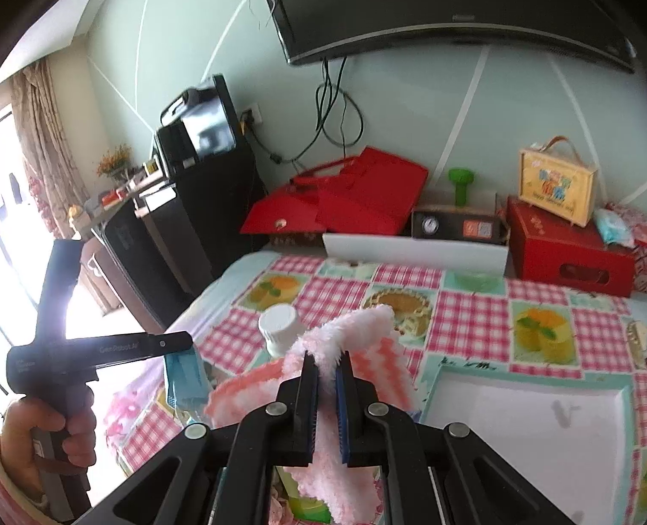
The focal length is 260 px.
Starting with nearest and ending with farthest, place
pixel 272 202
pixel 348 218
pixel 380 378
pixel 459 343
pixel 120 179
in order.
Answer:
pixel 380 378 < pixel 459 343 < pixel 348 218 < pixel 272 202 < pixel 120 179

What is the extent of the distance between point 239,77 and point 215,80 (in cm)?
15.2

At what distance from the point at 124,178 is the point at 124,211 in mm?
1343

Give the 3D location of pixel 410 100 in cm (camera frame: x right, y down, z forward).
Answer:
(24.0, -45.9, 60.4)

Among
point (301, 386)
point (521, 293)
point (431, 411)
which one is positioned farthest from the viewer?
point (521, 293)

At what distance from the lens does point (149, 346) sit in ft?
0.486

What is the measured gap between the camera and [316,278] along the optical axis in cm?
52.4

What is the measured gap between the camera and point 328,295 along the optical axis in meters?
0.475

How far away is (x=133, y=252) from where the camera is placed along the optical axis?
0.623m

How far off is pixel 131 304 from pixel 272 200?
700mm

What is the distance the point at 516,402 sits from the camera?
0.214 meters

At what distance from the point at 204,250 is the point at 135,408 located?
0.520m

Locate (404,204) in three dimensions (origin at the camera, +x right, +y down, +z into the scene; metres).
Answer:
(0.173, -0.126, 0.534)

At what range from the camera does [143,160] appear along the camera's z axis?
1.398 metres

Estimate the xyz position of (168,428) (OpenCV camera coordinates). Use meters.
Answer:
(-0.242, 0.249, 0.292)

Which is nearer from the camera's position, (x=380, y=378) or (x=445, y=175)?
(x=380, y=378)

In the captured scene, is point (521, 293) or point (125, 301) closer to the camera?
point (521, 293)

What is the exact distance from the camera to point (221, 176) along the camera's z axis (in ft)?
2.519

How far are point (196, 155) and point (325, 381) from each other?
0.853m

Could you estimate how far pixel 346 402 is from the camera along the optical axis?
0.252ft

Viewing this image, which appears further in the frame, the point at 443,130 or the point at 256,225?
the point at 256,225

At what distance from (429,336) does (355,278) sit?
0.191 meters

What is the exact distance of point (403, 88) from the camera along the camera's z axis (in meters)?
0.591
